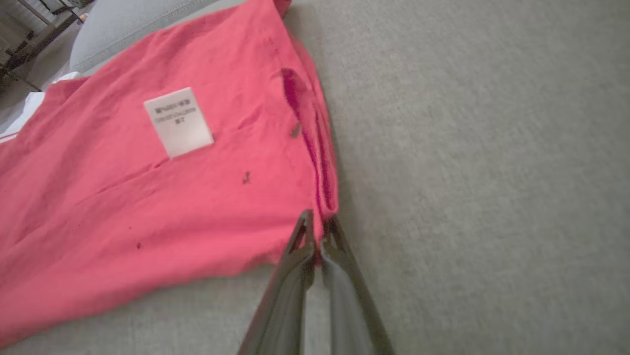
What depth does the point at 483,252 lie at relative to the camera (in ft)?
0.331

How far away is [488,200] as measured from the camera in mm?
107

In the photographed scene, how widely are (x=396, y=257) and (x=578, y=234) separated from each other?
0.073 m

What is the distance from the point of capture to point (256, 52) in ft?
0.545

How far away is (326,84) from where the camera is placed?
0.511 ft

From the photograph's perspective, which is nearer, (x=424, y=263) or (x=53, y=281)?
(x=424, y=263)

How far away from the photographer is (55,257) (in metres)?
0.146

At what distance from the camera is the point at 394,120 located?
0.436ft

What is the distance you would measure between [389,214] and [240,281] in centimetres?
8.1

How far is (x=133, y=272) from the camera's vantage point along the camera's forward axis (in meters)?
0.127

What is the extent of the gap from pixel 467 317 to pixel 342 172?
8.4 centimetres

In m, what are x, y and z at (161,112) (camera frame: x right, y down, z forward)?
(-0.084, -0.046, 0.130)

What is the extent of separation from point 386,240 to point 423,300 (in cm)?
2.9

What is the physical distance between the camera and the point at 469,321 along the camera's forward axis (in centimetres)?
9.5

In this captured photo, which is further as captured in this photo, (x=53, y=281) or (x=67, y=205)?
(x=67, y=205)

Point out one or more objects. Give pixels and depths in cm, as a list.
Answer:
- white label (178,122): 13.6 cm

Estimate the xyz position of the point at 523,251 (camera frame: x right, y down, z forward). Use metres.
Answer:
(0.085, 0.022, 0.097)

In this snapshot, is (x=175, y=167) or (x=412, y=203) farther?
(x=175, y=167)
